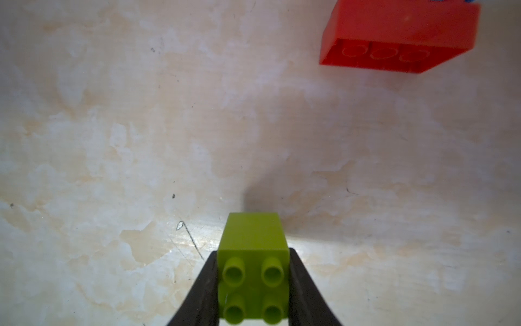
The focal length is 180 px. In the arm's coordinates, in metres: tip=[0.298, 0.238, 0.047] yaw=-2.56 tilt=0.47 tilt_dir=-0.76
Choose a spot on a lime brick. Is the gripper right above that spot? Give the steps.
Lime brick: at (254, 240)
Where the gripper would land: (255, 260)
Gap right in the picture ≈ 0.000 m
Gap up in the picture ≈ 0.013 m
Picture right, in the arm's axes = (cos(yaw), sin(yaw)) = (cos(-2.56), sin(-2.56)) = (-0.836, -0.549)
Picture up, in the arm's axes = (-sin(yaw), cos(yaw)) = (0.549, -0.836)
Move = gap right × picture right + gap up × picture up = 0.000 × (-0.836, -0.549) + 0.013 × (0.549, -0.836) = (0.007, -0.011) m
New position = tip + move = (0.298, 0.238) + (0.007, -0.011) = (0.305, 0.227) m
Length of the move = √(0.007² + (-0.011)²) = 0.013 m
Lined up (within 0.02 m)? 0.013 < 0.02, so yes
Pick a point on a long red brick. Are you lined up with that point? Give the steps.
Long red brick: at (400, 31)
Where the gripper would land: (255, 260)
Gap right in the picture ≈ 0.073 m
Gap up in the picture ≈ 0.110 m
Picture right, in the arm's axes = (cos(yaw), sin(yaw)) = (cos(-2.56), sin(-2.56)) = (-0.836, -0.549)
Picture up, in the arm's axes = (-sin(yaw), cos(yaw)) = (0.549, -0.836)
Move = gap right × picture right + gap up × picture up = 0.073 × (-0.836, -0.549) + 0.110 × (0.549, -0.836) = (-0.001, -0.132) m
New position = tip + move = (0.298, 0.238) + (-0.001, -0.132) = (0.297, 0.106) m
Length of the move = √((-0.001)² + (-0.132)²) = 0.132 m
Lined up (within 0.02 m)? 0.132 ≥ 0.02, so no
